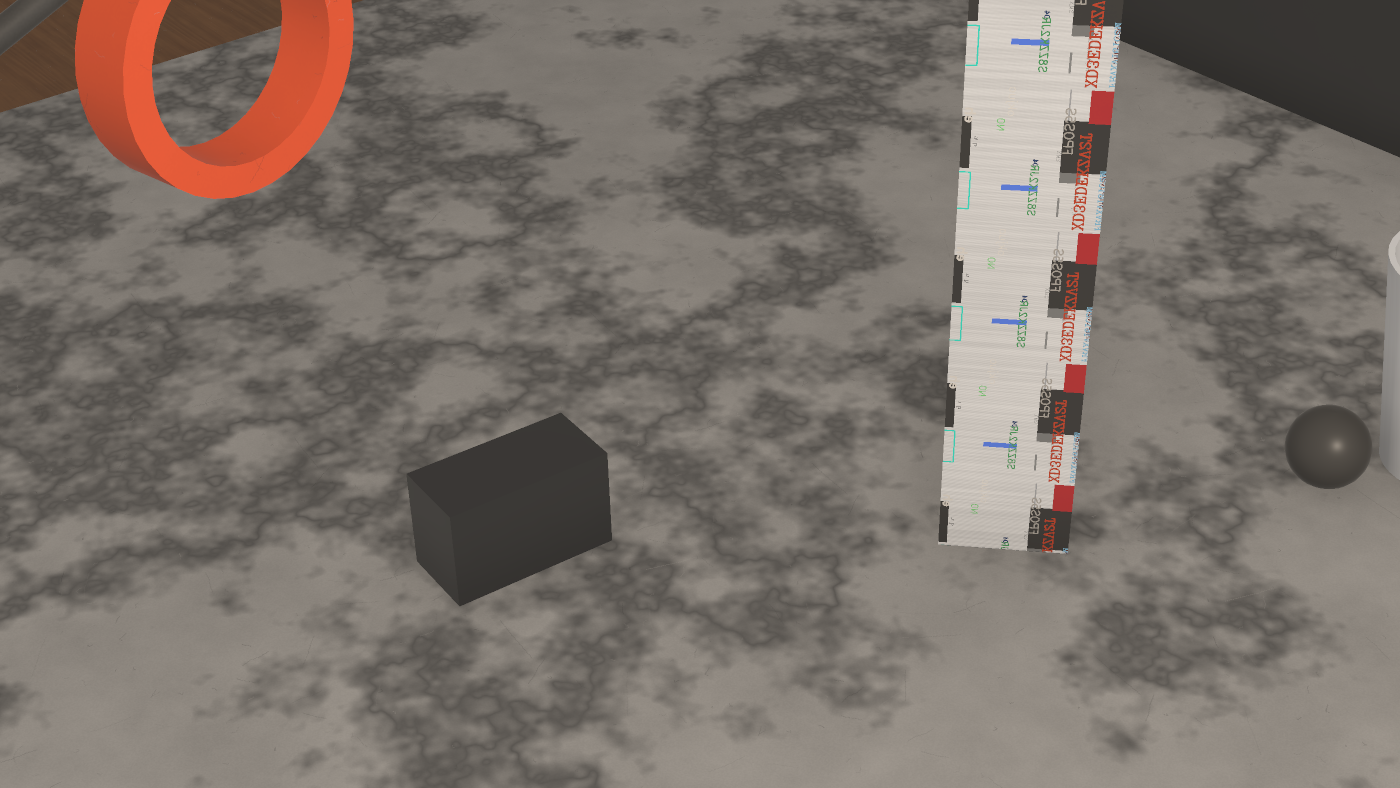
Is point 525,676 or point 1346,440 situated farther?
point 1346,440

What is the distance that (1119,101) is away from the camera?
4.368 ft

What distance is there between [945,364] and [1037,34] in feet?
0.981

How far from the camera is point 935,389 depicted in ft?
3.490

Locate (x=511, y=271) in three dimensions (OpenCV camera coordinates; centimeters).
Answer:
(-10.6, -6.9, 117.0)

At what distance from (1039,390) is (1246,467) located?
0.158 m

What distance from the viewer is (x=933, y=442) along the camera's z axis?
3.364ft

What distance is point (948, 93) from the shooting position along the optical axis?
1.346 m

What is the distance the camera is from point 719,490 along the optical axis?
0.996 metres

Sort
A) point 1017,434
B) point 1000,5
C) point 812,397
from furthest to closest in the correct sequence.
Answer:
point 812,397 > point 1017,434 > point 1000,5

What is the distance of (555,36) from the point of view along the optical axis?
1.431 m

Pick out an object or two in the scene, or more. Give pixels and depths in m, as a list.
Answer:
- block [510,507]: 0.918 m

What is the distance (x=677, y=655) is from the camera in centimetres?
89.8

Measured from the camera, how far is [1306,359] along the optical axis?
1.080 metres

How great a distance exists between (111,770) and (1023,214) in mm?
436

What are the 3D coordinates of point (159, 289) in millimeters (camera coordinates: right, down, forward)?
(-301, -58, 1161)

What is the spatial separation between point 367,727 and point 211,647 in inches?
3.59

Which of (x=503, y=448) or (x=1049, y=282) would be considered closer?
(x=1049, y=282)
